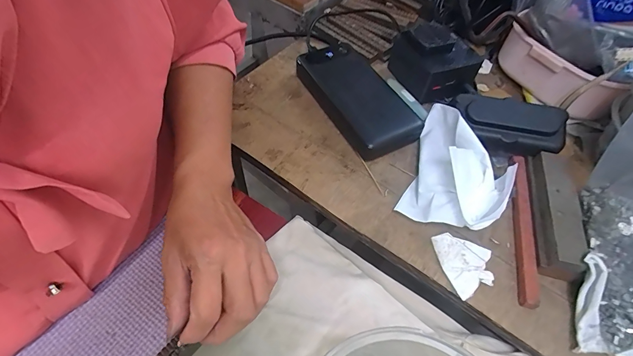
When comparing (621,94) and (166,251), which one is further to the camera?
(621,94)

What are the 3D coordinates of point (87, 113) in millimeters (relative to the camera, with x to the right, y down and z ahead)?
(-124, -35, 184)

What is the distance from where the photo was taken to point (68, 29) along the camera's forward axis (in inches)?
6.48

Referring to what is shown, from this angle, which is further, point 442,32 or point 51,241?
point 442,32

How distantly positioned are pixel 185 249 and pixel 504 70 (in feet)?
1.365

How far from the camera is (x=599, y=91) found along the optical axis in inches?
13.28

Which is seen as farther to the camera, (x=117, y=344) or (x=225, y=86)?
(x=225, y=86)

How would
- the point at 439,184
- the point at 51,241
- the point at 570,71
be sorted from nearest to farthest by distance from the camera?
1. the point at 51,241
2. the point at 439,184
3. the point at 570,71

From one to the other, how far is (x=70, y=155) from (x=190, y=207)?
0.092m

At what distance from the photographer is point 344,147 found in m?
0.354

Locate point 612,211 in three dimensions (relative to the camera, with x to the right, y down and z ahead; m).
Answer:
(0.252, 0.029, 0.289)

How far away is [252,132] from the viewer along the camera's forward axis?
1.181 feet

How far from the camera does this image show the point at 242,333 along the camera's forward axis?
0.888 ft

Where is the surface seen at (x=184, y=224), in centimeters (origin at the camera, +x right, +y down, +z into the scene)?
(-9.7, 3.4, 24.9)

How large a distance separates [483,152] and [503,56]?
19.6 centimetres

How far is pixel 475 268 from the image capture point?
27.7cm

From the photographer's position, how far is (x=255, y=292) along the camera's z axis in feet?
0.812

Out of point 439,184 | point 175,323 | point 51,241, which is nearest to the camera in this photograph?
point 51,241

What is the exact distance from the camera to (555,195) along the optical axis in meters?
0.296

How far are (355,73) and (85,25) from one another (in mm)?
262

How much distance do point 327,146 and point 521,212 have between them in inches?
7.53

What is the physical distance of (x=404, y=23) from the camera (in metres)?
0.470
